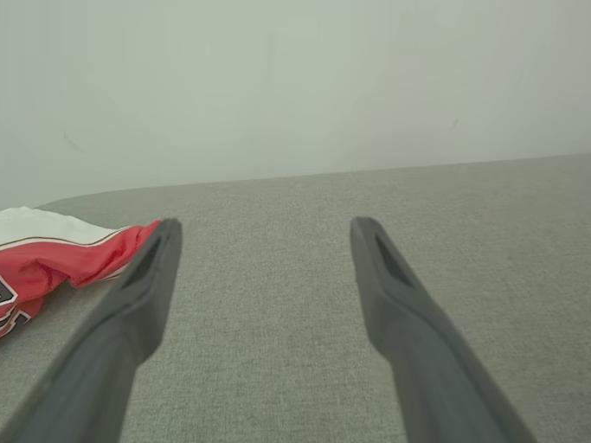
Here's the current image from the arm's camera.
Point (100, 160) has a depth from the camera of 623 mm.
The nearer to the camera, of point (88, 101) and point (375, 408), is point (375, 408).
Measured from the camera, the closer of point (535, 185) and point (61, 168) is point (535, 185).
